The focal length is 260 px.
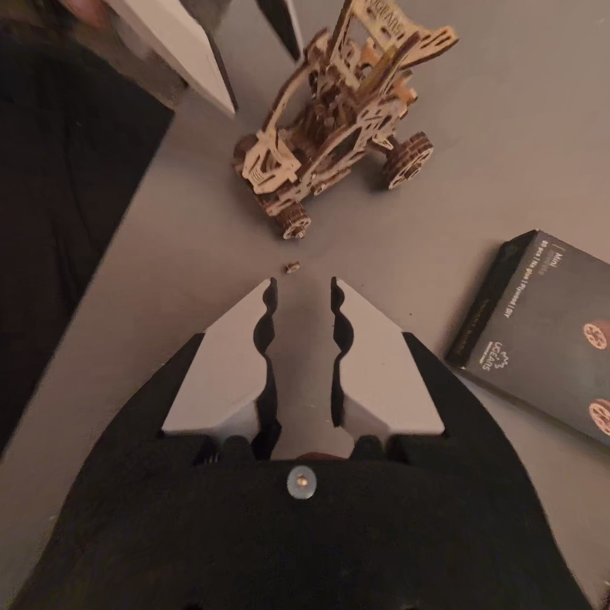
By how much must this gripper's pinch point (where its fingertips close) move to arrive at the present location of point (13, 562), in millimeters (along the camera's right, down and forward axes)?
(-194, 185, 17)

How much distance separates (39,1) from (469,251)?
29.9 centimetres

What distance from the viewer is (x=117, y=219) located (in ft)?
0.614

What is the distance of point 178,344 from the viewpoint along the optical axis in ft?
0.579

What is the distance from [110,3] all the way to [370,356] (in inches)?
6.45

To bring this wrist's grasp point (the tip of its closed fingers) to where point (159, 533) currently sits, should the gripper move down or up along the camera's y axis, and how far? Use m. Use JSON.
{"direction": "down", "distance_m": 0.053}

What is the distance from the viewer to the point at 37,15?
15.0cm

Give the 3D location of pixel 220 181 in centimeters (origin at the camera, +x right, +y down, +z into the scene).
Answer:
(-6.0, -8.8, 18.3)

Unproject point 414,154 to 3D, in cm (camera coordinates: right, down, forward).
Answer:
(6.3, -8.6, 14.6)

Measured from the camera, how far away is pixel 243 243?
179 mm

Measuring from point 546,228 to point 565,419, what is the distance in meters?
0.120

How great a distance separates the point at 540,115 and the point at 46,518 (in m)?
0.431

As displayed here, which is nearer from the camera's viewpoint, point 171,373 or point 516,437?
point 171,373

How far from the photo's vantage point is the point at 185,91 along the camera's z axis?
0.613ft

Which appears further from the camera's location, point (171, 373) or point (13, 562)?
point (13, 562)

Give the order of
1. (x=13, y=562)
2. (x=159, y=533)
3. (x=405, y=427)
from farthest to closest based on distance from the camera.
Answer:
(x=13, y=562) > (x=405, y=427) > (x=159, y=533)

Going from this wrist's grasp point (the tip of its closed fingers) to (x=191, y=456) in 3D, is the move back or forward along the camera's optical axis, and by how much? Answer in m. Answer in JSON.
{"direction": "back", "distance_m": 0.096}

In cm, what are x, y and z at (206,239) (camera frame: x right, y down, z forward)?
(-7.0, -4.7, 18.1)

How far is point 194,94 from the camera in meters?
0.187

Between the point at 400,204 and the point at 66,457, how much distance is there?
0.937ft

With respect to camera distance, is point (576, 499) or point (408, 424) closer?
point (408, 424)

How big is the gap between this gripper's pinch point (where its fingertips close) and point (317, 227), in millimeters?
48

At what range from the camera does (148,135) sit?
0.656 ft

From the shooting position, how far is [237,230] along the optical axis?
0.180 metres

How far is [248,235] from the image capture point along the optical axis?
180 millimetres

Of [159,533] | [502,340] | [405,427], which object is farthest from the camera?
[502,340]

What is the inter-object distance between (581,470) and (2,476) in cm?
38.0
